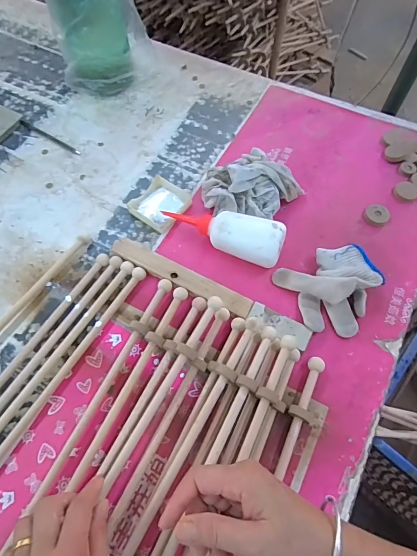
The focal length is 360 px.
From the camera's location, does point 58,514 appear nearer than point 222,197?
Yes

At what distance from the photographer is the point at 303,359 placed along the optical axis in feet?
1.472

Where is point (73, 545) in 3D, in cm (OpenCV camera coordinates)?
(-11.1, 22.0, 29.6)

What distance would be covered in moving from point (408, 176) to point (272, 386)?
1.354 ft

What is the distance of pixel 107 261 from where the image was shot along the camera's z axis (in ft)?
1.662

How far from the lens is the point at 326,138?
2.043ft

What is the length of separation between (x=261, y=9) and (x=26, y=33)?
2.244 feet

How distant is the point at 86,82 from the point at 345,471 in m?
0.714

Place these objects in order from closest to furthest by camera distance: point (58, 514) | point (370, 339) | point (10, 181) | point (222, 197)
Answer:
point (58, 514), point (370, 339), point (222, 197), point (10, 181)

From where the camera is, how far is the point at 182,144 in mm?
623

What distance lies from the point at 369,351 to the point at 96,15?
615mm

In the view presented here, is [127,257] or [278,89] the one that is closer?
[127,257]

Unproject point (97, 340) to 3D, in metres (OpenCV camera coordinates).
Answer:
(-0.143, 0.081, 0.464)

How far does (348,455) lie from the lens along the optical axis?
0.399 meters

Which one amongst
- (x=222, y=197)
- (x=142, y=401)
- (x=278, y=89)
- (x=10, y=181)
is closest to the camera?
(x=142, y=401)

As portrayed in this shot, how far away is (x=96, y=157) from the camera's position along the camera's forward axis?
608 mm

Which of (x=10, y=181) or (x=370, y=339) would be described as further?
(x=10, y=181)

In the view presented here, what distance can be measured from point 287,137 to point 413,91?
1.396 meters

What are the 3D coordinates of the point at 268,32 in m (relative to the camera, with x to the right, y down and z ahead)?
(0.203, -0.828, 1.217)

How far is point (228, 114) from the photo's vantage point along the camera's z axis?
2.156 ft

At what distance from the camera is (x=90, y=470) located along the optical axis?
39.1 centimetres

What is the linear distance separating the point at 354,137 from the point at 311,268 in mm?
275

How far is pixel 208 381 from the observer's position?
422 millimetres
